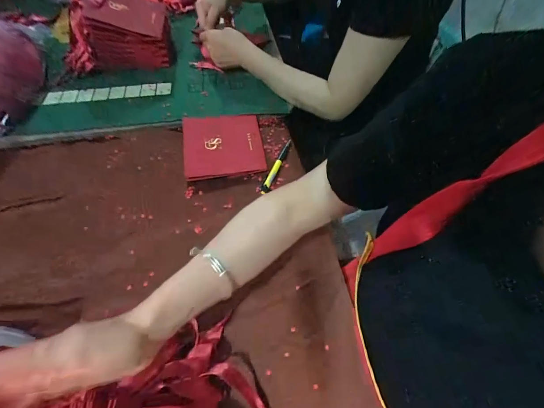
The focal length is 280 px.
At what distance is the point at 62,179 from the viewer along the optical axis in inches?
19.09

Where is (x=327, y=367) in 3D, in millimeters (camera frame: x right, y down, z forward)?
(66, 191, 331)

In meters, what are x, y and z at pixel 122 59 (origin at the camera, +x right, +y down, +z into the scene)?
(-0.321, -0.311, 0.608)

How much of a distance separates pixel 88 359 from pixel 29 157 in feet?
1.585

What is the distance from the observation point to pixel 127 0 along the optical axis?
2.456 ft

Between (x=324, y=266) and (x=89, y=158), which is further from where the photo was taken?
(x=89, y=158)

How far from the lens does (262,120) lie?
1.859ft

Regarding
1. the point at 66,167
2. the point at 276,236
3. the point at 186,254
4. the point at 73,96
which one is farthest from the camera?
the point at 73,96

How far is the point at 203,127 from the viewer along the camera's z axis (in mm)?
558

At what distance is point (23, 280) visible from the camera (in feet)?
1.300

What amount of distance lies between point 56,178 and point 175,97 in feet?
0.880

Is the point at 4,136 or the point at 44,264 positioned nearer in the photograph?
the point at 44,264

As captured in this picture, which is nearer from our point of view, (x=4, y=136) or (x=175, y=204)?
(x=175, y=204)

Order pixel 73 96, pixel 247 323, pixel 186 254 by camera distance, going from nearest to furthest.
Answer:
pixel 247 323 < pixel 186 254 < pixel 73 96

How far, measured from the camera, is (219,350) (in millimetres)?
352

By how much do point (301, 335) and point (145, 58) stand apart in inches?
24.41

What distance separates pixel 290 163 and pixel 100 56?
467mm

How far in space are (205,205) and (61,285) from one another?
0.219 metres

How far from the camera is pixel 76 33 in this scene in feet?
1.785

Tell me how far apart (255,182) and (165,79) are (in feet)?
1.098

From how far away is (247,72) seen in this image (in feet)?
2.017

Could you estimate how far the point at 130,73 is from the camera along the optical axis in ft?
2.060

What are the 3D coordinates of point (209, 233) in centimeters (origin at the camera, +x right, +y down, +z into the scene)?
(-9.6, 4.6, 44.2)
